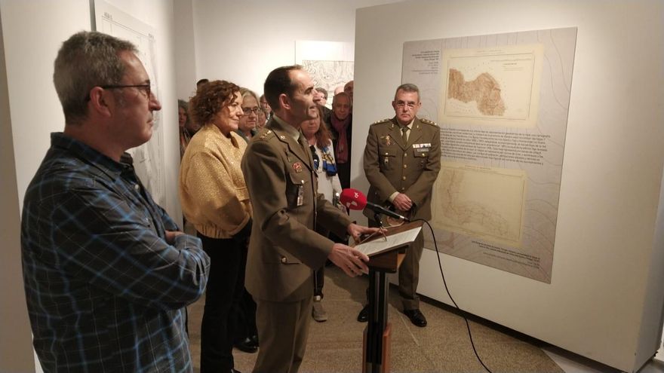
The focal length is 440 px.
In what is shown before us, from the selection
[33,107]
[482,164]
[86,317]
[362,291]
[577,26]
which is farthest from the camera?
[362,291]

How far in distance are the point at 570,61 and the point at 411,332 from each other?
83.2 inches

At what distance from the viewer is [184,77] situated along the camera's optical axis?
5605 millimetres

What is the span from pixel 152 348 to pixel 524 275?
8.76ft

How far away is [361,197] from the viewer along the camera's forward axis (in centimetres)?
201

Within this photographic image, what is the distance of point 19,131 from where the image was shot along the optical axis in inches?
55.2

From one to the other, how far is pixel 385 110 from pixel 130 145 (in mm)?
2880

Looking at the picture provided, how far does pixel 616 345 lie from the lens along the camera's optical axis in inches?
104

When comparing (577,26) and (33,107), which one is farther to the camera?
(577,26)

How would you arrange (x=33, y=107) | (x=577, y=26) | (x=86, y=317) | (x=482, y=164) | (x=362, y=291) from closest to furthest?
(x=86, y=317) < (x=33, y=107) < (x=577, y=26) < (x=482, y=164) < (x=362, y=291)

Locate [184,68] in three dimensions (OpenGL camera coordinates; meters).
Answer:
(-1.89, 1.51, -5.59)

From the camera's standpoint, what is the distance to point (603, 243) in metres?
2.66

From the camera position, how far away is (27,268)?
40.3 inches

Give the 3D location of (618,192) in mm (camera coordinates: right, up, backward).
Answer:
(1698, -36, -2582)

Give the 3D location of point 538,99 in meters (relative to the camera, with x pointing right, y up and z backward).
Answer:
(1.37, 0.58, -2.88)

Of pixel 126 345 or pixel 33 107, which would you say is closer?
pixel 126 345

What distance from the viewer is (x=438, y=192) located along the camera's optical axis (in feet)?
11.6

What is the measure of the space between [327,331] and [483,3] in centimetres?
262

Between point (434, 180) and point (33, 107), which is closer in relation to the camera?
point (33, 107)

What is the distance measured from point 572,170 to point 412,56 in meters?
1.50

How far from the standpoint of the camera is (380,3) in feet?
19.3

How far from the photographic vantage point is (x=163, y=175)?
3.16m

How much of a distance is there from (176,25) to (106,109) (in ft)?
16.6
